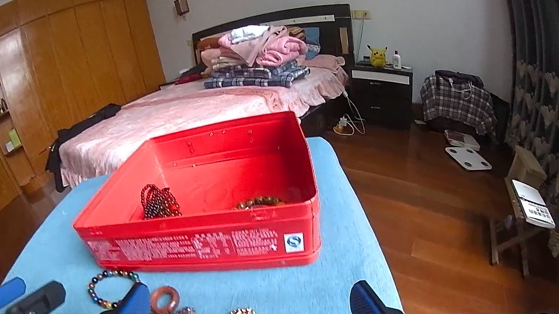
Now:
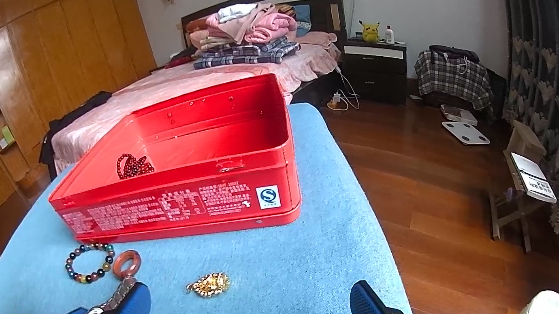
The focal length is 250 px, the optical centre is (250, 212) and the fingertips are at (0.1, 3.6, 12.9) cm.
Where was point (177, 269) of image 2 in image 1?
[206, 303]
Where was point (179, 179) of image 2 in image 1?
[213, 223]
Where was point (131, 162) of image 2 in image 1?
[155, 192]
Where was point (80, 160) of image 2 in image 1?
[100, 184]
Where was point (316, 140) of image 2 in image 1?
[332, 181]
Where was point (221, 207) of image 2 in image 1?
[250, 249]
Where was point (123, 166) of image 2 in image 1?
[147, 196]
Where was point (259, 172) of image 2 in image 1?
[288, 222]
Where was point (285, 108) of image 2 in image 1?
[309, 155]
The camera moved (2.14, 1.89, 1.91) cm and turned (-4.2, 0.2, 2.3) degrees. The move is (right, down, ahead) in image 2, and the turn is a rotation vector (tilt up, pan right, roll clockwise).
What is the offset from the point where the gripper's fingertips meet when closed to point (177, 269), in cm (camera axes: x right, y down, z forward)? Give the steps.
Match in image 1: (206, 303)
Lens distortion: small
With the camera's turn undone = (206, 303) rotated by (4.2, -0.2, -2.3) degrees = (209, 284)
Disparity in x = 209 - 177 = 32 px
Pixels from centre = 209 - 250 = -41 px
Depth = (focal length * move right - pixels from centre * move ahead) / disparity = (250 * 2.14 - (-41) * 1.91) / 32 = (535 - (-78.31)) / 32 = 613.31 / 32 = 19.2 cm
Right of the camera: about -5.9 cm
Down from the camera: about 4.6 cm
Offset = (right, down, depth) - fingertips = (-5.9, 4.6, 19.2) - (0.1, 3.6, 12.9) = (-6.0, 1.0, 6.3) cm
Would the fingertips close on that exact spot? no
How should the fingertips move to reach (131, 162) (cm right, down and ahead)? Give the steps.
Match in image 1: (155, 192)
Lens distortion: too large to triangulate
Depth by eye: about 26.3 cm
Right of the camera: about -13.8 cm
Down from the camera: about -5.9 cm
Offset = (right, down, depth) - fingertips = (-13.8, -5.9, 26.3) - (0.1, 3.6, 12.9) = (-13.9, -9.5, 13.4) cm
Would the fingertips close on that exact spot? no
